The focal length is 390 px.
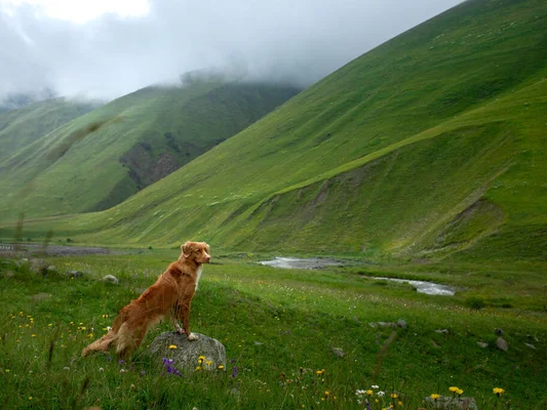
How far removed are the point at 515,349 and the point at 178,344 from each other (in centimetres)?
1912

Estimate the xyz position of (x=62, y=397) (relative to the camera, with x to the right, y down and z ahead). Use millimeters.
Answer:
(-1808, 1646, 3304)

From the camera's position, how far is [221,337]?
14336 millimetres

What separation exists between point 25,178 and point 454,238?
210ft

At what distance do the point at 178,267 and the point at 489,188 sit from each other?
6767cm

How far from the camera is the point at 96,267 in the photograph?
923 inches

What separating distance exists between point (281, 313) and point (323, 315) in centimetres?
237

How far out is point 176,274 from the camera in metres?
8.12

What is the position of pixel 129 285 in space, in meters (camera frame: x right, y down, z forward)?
(-6.56, 3.68, 17.67)

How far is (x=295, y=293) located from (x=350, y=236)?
2111 inches

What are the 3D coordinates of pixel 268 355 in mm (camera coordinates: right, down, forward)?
(-195, 5610, 14505)

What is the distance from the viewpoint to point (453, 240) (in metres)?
59.2

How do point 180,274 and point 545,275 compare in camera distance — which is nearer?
point 180,274

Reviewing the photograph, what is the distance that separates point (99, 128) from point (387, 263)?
200 feet

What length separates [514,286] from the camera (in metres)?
40.8

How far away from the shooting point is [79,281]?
17317 millimetres

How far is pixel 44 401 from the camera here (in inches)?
141

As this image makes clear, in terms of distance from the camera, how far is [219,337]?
1425cm

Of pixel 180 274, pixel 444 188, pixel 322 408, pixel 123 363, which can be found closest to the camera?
pixel 322 408

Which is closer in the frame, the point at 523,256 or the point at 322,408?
the point at 322,408

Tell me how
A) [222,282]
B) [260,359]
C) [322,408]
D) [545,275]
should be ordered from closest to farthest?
[322,408]
[260,359]
[222,282]
[545,275]

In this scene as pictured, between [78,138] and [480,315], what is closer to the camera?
[78,138]

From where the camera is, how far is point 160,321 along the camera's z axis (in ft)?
24.4
